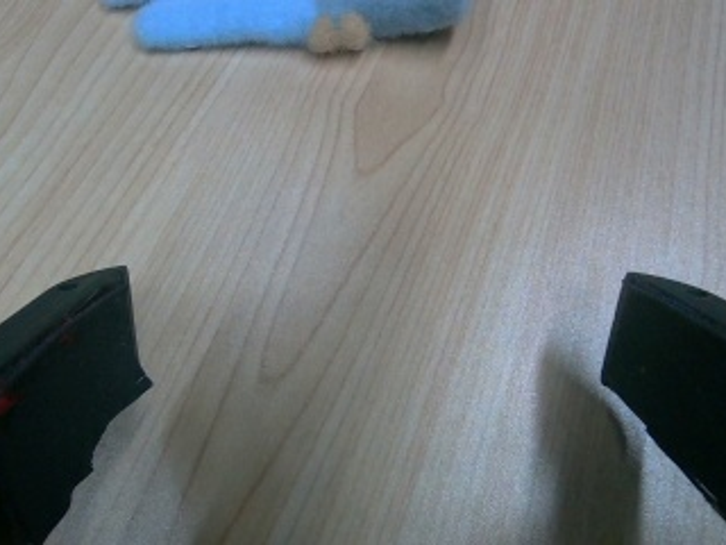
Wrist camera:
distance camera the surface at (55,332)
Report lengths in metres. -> 0.064
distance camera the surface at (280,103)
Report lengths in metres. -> 0.143
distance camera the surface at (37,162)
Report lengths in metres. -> 0.135
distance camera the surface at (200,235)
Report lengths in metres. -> 0.122
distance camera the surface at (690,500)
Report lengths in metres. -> 0.094
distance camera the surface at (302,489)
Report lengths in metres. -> 0.095
